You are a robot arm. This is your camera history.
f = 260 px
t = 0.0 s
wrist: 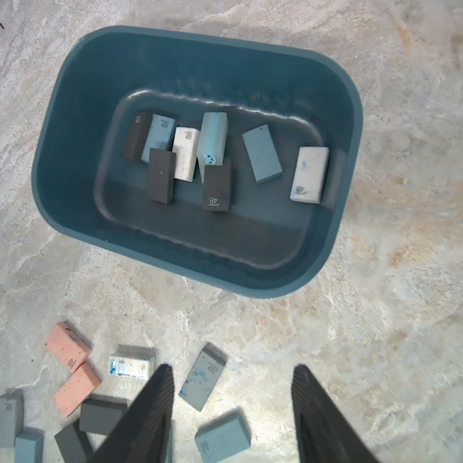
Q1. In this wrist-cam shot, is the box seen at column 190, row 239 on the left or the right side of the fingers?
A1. Left.

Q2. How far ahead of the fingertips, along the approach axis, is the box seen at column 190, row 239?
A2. 0.158 meters.

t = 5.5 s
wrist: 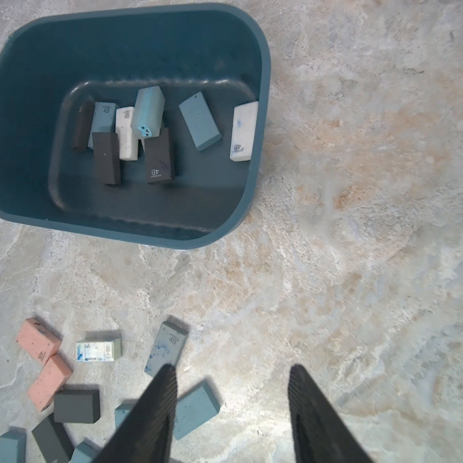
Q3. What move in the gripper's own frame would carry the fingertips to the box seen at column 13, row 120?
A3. 0.208 meters to the left, 0.067 meters up, 0.196 meters forward.

